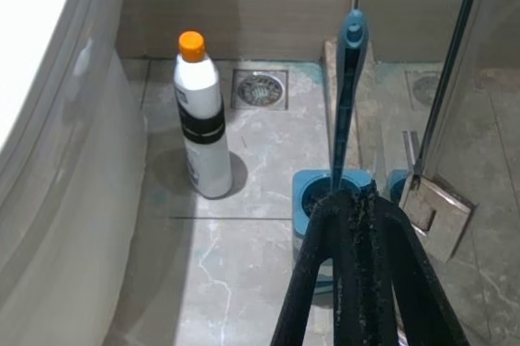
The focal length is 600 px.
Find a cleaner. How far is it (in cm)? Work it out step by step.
Position in the image: (202, 120)
Opposite edges: (179, 117), (224, 111)
Span in pixels = √((224 − 179)² + (117 − 111)²) = 45 px
Actual span ≈ 6.0 cm
Distance = focal length × actual span ÷ span in pixels = 600 × 6.0 ÷ 45 = 80.0 cm
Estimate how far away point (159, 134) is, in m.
1.017
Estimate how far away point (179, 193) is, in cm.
95.1
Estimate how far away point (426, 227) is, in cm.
57.6
